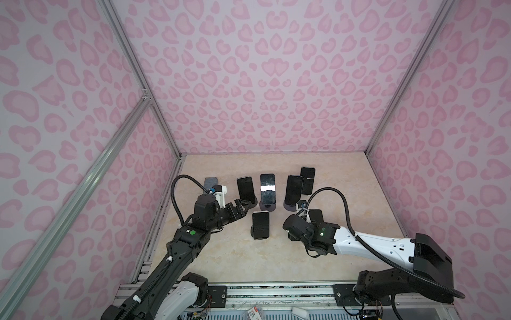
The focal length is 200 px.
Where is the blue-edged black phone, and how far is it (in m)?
(293, 192), 0.916 m
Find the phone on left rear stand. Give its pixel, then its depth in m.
(246, 186), 0.913 m
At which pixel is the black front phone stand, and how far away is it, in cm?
(255, 238), 86.0 cm
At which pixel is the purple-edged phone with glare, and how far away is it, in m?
(268, 187), 0.942 m
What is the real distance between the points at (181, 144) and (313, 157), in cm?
80.7
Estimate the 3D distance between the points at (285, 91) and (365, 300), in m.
0.896
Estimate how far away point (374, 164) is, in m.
1.223
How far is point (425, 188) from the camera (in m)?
0.857
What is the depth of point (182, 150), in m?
1.245
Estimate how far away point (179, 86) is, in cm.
93.4
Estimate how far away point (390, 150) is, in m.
1.075
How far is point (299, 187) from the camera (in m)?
0.915
